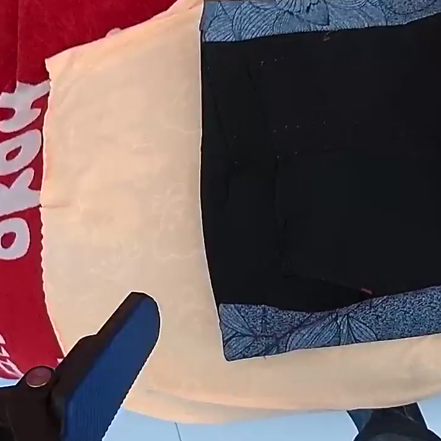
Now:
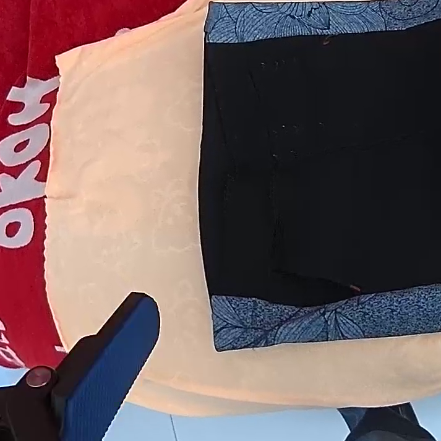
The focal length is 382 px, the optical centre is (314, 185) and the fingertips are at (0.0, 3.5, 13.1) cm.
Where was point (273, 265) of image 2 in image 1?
[282, 270]
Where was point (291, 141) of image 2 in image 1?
[293, 140]
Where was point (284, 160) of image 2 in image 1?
[288, 160]
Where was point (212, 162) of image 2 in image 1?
[213, 164]
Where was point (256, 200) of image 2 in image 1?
[260, 203]
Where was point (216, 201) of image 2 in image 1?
[219, 204]
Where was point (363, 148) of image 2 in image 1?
[368, 146]
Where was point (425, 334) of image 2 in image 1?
[437, 334]
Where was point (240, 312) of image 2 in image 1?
[250, 320]
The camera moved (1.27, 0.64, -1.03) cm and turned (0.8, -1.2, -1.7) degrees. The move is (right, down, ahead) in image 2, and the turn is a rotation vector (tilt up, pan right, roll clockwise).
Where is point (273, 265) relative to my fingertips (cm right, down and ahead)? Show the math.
Same point in image 1: (282, 270)
Lens distortion: too large to triangulate
Estimated depth ≈ 34.0 cm
Right of the camera ≈ -3.8 cm
Down from the camera ≈ 7.3 cm
Offset = (right, down, depth) - fingertips = (-3.8, 7.3, 34.0) - (0.0, 3.5, 13.1) = (-3.8, 3.8, 20.9) cm
Would the fingertips close on that exact spot? no
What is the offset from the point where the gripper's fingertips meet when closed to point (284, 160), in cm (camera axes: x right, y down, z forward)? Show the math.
Same point in image 1: (288, 160)
Lens distortion: small
Corrected for the turn = (288, 160) rotated by (-0.8, 1.2, 1.7) degrees = (297, 165)
Parallax in x = 297 - 284 = 13 px
Pixels from centre = 297 - 314 = -17 px
Depth = (focal length × move right - pixels from centre × move ahead) / parallax = (382 × 1.27 - (-17) × (-1.03)) / 13 = (485.14 - 17.51) / 13 = 467.63 / 13 = 36.0 cm
Right of the camera = (x - centre x) × depth / focal length = (284 - 314) × 36.0 / 382 = -2.8 cm
Down from the camera = (y - centre y) × depth / focal length = (160 - 185) × 36.0 / 382 = -2.4 cm
Offset = (right, down, depth) - fingertips = (-2.8, -2.4, 36.0) - (0.0, 3.5, 13.1) = (-2.8, -5.9, 22.9) cm
Would the fingertips close on that exact spot? no
